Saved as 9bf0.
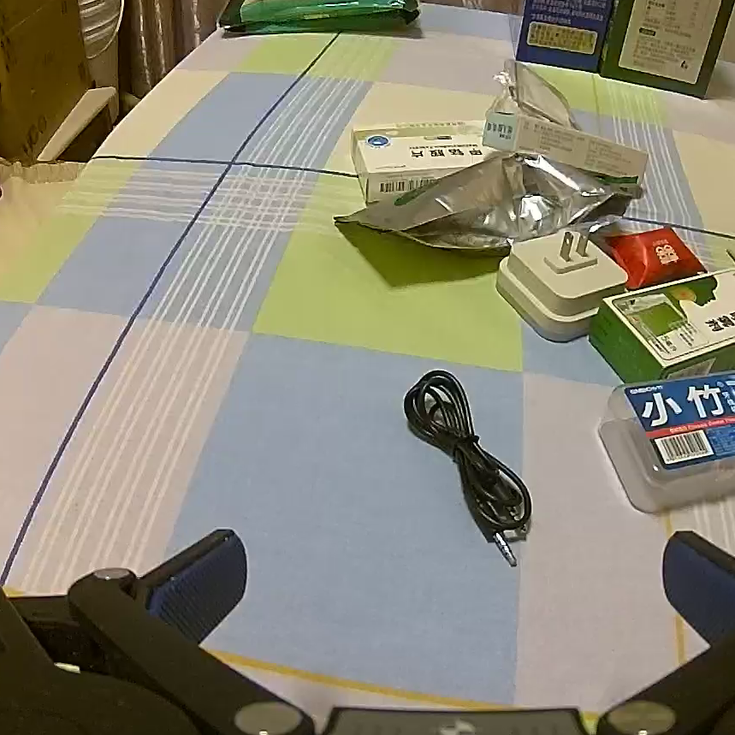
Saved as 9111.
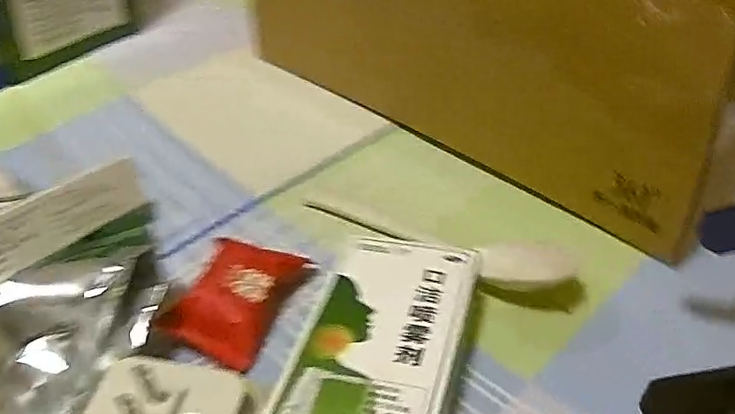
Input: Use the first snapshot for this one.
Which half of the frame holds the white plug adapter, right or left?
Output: right
